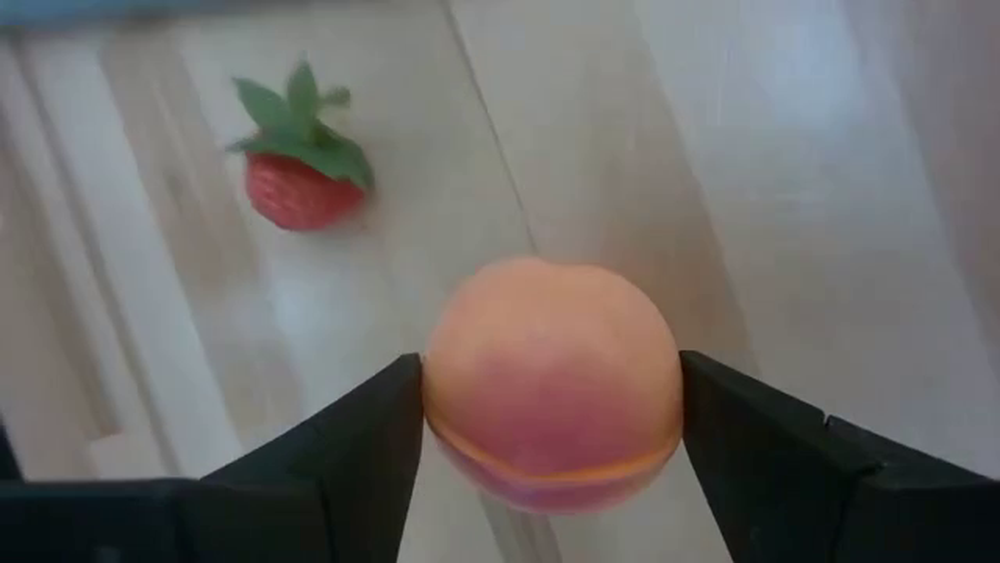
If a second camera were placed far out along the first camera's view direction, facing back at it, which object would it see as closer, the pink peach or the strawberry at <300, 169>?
the strawberry
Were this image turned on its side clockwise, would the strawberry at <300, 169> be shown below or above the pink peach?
above
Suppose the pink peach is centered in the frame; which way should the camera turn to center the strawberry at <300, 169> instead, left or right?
left
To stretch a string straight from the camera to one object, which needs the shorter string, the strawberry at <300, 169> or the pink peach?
the pink peach
